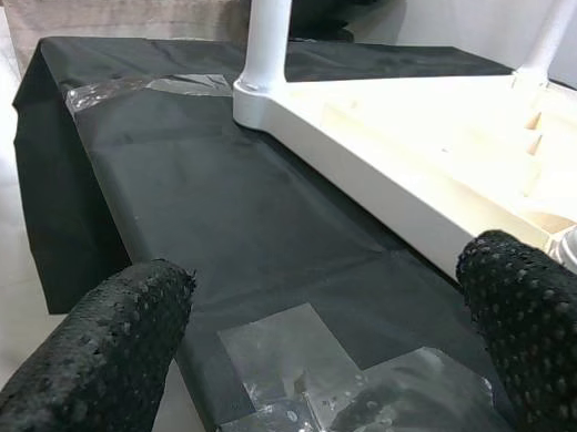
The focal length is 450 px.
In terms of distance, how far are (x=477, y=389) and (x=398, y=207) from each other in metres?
0.13

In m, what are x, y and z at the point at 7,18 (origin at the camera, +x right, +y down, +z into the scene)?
(-0.564, -0.396, 0.929)

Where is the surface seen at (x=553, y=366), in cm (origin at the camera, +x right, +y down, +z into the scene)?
(4.0, 2.3, 6.6)

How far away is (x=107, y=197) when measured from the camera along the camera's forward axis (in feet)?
1.06

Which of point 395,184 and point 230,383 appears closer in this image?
point 230,383

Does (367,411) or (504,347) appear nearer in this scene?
(504,347)

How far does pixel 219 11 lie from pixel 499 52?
0.66 m

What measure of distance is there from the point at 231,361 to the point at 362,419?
6.2 centimetres

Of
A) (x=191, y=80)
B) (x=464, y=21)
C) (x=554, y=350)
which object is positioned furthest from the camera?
(x=464, y=21)

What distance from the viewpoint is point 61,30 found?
993 millimetres

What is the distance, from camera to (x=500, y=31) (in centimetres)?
90.0

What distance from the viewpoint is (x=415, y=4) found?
1032mm

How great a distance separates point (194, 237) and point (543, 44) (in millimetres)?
650

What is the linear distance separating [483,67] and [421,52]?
11.7 centimetres

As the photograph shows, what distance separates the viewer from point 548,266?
0.08m

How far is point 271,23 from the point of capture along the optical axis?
0.39 metres

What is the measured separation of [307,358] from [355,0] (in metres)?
0.94

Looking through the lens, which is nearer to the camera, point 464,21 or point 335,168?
point 335,168

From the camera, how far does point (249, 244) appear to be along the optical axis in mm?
274

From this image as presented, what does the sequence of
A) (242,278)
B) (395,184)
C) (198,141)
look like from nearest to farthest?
1. (242,278)
2. (395,184)
3. (198,141)

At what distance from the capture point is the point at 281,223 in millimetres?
298

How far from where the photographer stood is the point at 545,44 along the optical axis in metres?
0.67

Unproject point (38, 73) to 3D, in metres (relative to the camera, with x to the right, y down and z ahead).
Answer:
(-0.333, -0.189, 0.614)
